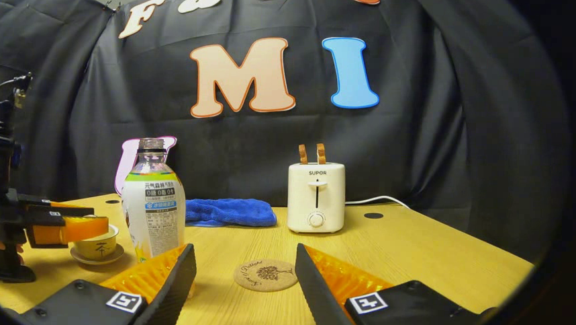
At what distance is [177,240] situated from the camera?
0.499ft

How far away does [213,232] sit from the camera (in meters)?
0.358

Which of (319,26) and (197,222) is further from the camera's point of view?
(319,26)

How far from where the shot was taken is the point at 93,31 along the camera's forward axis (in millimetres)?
604

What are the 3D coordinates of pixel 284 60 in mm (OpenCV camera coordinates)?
(2, -323, 552)

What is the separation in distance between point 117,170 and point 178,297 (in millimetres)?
750

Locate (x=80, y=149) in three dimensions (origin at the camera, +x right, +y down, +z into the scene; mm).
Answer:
(-877, -54, 604)

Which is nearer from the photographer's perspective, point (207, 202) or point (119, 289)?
point (119, 289)

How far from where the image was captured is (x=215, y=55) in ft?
1.894

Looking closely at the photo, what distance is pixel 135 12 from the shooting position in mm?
638

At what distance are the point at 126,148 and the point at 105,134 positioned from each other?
129mm

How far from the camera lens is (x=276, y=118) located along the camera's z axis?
56.1 centimetres

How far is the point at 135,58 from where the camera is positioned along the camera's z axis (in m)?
0.605

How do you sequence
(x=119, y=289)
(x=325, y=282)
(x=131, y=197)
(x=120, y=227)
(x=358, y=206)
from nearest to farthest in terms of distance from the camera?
(x=119, y=289), (x=325, y=282), (x=131, y=197), (x=120, y=227), (x=358, y=206)

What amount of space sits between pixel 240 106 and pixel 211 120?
0.332ft

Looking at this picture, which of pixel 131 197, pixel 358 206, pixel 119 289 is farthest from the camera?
pixel 358 206

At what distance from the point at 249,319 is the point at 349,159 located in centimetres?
46.7

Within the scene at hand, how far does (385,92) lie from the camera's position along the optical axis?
0.516 metres

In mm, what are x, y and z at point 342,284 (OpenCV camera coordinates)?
(30, 69, 91)

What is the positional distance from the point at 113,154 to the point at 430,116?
3.409 feet

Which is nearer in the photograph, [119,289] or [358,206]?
[119,289]

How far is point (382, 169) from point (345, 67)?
12.61 inches

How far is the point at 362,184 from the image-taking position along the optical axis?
533 millimetres
